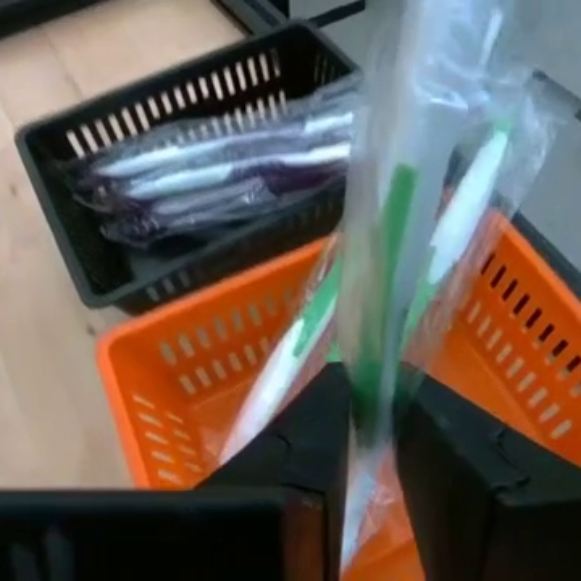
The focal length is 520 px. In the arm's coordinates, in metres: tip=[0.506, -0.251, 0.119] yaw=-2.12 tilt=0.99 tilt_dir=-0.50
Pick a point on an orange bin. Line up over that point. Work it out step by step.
Orange bin: at (572, 380)
Where the gripper would land: (366, 381)
Error right in the picture: about 0.075 m
Error up in the picture: about 0.033 m
Picture right, in the arm's axes = (cos(yaw), sin(yaw)) = (cos(-2.12), sin(-2.12)) = (-0.522, -0.853)
Picture up, in the arm's axes = (-sin(yaw), cos(yaw)) = (0.853, -0.522)
Move = error right * picture right + error up * picture up = 0.075 * (-0.522, -0.853) + 0.033 * (0.853, -0.522) = (-0.011, -0.081) m
Target = tip + move = (0.506, -0.251) + (-0.011, -0.081) = (0.495, -0.332) m
Distance to move = sqrt((-0.011)^2 + (-0.081)^2) = 0.082 m
Lined up already (within 0.02 m)? 0.082 >= 0.02, so no
